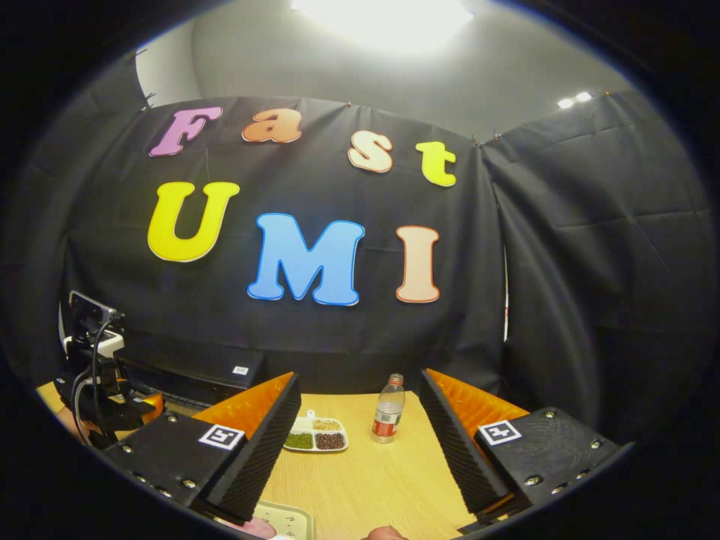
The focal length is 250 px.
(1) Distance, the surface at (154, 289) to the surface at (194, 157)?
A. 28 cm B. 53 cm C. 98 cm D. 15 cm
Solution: B.
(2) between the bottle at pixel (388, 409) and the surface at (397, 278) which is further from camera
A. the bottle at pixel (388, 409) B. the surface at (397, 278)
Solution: B.
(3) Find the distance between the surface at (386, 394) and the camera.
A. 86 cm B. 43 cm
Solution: B.
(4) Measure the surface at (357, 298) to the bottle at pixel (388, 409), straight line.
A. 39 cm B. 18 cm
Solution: A.
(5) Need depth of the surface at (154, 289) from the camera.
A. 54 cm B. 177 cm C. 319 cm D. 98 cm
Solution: A.
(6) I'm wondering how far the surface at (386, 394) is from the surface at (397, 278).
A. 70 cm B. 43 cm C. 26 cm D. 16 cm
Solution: B.
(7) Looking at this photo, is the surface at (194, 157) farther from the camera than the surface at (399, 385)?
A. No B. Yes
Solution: B.
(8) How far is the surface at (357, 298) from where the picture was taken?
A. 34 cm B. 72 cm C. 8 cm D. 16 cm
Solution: B.
